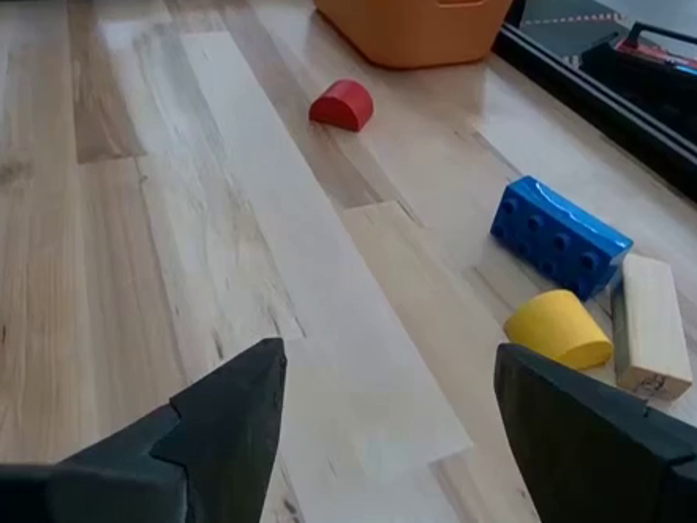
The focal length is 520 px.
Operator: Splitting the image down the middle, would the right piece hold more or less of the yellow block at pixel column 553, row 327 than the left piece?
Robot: More.
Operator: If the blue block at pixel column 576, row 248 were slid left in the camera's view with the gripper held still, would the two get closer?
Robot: Yes.
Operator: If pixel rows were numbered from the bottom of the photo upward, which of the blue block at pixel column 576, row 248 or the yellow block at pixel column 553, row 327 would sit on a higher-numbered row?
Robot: The blue block.
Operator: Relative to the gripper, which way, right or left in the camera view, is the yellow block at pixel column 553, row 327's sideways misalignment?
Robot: Right.
